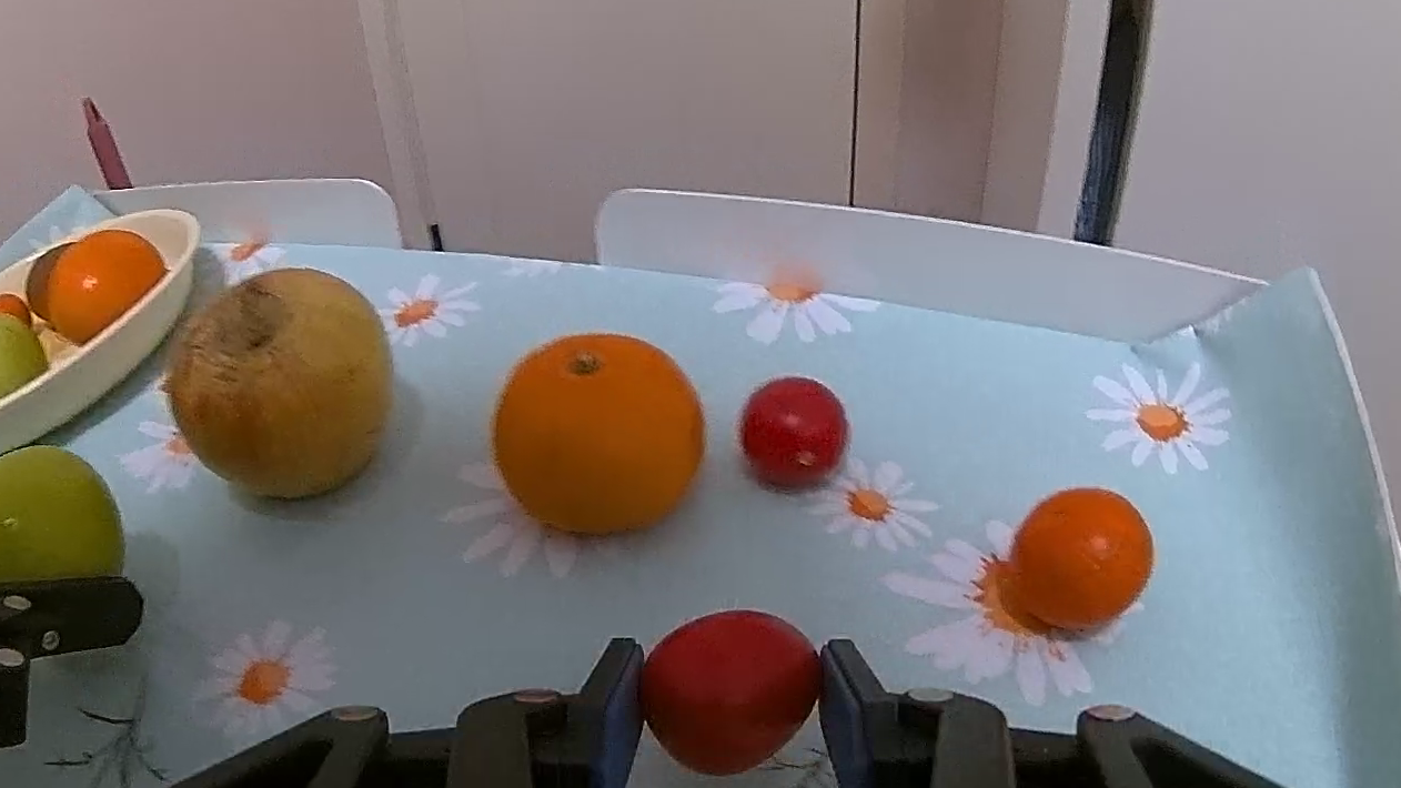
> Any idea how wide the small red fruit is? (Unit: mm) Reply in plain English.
That'd be about 30 mm.
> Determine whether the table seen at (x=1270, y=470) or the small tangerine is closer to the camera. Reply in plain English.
The nearer one is the small tangerine.
